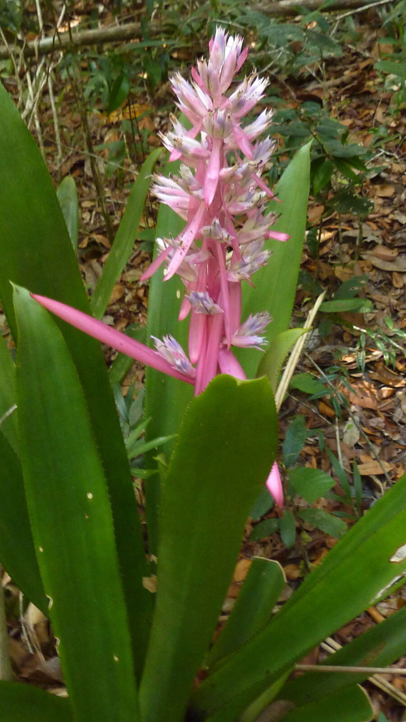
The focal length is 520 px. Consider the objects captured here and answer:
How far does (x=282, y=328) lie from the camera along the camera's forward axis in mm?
804

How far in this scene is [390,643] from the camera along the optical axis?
75 centimetres

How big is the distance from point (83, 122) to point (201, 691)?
175 cm

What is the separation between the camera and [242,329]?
2.03 feet

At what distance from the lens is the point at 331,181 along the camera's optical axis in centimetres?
205

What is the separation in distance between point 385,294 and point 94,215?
4.66ft

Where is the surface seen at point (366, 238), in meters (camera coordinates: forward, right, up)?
(2.15, 0.68, 0.50)

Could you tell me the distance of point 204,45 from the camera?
6.54ft

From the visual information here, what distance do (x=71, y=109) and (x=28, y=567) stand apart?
9.16ft

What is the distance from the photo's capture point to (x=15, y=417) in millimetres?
795

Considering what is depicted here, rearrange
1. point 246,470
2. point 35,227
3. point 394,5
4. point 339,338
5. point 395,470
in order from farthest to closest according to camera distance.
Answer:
1. point 394,5
2. point 339,338
3. point 395,470
4. point 35,227
5. point 246,470

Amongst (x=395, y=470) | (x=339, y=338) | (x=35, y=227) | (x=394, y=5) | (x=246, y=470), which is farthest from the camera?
(x=394, y=5)

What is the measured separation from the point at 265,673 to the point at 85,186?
2.46 metres

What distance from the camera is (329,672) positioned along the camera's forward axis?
812 millimetres

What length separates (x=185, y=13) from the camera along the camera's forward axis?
2.33 metres

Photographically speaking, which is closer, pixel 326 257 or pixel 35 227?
pixel 35 227

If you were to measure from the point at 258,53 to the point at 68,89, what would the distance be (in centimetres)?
162

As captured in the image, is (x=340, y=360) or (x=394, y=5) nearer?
(x=340, y=360)

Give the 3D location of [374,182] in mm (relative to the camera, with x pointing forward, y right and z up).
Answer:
(2275, 751, 779)

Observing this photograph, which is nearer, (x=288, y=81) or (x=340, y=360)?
(x=340, y=360)

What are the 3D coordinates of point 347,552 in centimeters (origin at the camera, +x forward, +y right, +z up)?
(65, 18, -24)

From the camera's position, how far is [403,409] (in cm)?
167

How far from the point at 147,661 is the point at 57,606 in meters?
0.25
